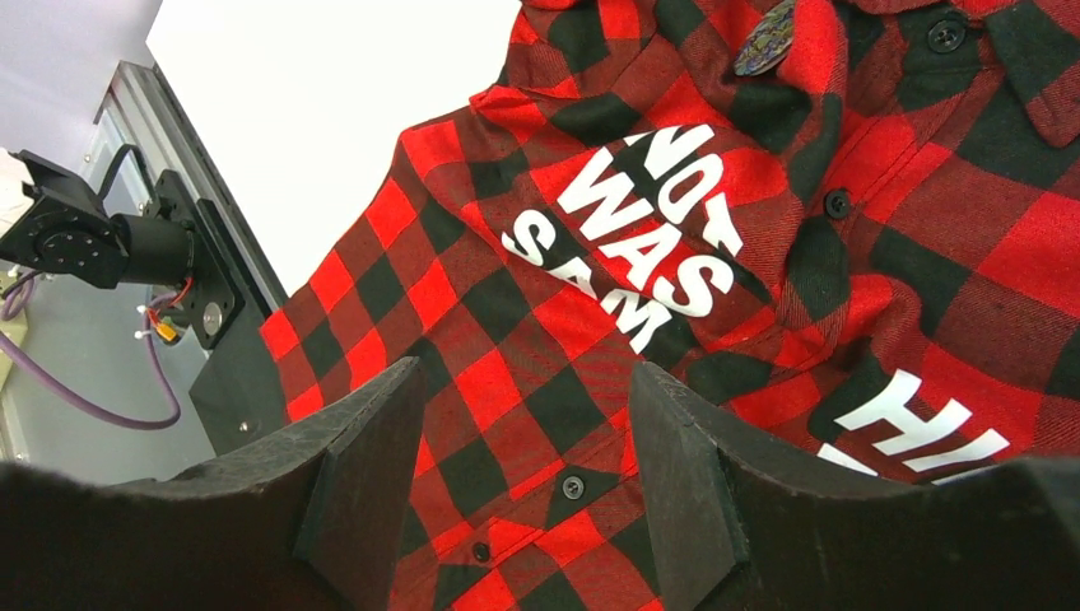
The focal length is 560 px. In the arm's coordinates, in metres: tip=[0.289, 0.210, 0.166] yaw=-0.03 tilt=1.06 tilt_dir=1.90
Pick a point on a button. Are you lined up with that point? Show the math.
Button: at (946, 35)
Where the gripper would land if it went straight down: (689, 362)
Gap right in the image ≈ 0.112 m
Gap up in the image ≈ 0.134 m
Image right, in the arm's axes = (cos(yaw), sin(yaw)) = (cos(-0.03), sin(-0.03)) = (1.000, -0.030)
Image up, in the arm's axes = (-sin(yaw), cos(yaw)) = (0.030, 1.000)
Move = gap right · image right + gap up · image up = 0.112 · (1.000, -0.030) + 0.134 · (0.030, 1.000) = (0.116, 0.131) m
Target = tip + move = (0.289, 0.210) + (0.116, 0.131) = (0.405, 0.341) m
Length of the move = √(0.116² + 0.131²) = 0.175 m
Lined up (within 0.02 m)? 0.175 ≥ 0.02, so no
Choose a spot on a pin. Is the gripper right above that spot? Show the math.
Pin: at (767, 45)
Where the gripper would land if it went straight down: (689, 362)
Gap right in the image ≈ 0.046 m
Gap up in the image ≈ 0.144 m
Image right, in the arm's axes = (cos(yaw), sin(yaw)) = (cos(-0.03), sin(-0.03)) = (1.000, -0.030)
Image up, in the arm's axes = (-sin(yaw), cos(yaw)) = (0.030, 1.000)
Move = gap right · image right + gap up · image up = 0.046 · (1.000, -0.030) + 0.144 · (0.030, 1.000) = (0.050, 0.143) m
Target = tip + move = (0.289, 0.210) + (0.050, 0.143) = (0.339, 0.353) m
Length of the move = √(0.050² + 0.143²) = 0.151 m
Lined up (within 0.02 m)? 0.151 ≥ 0.02, so no
